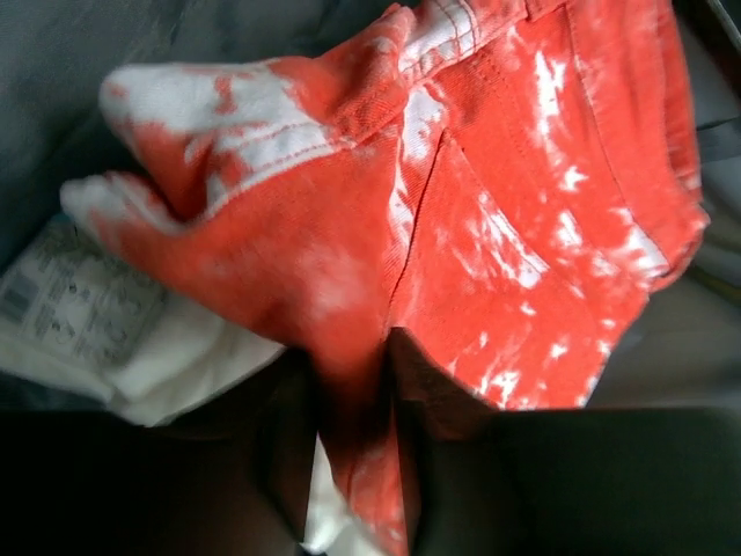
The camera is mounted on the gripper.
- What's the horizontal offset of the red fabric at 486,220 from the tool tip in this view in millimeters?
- Right: 48 mm.
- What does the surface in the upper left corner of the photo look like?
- Dark grey and dimly lit
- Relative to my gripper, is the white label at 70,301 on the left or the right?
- Left.
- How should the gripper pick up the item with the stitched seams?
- Pinch a fold firmly, then lift slowly
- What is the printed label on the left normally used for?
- It gives printed information about the item it is attached to.
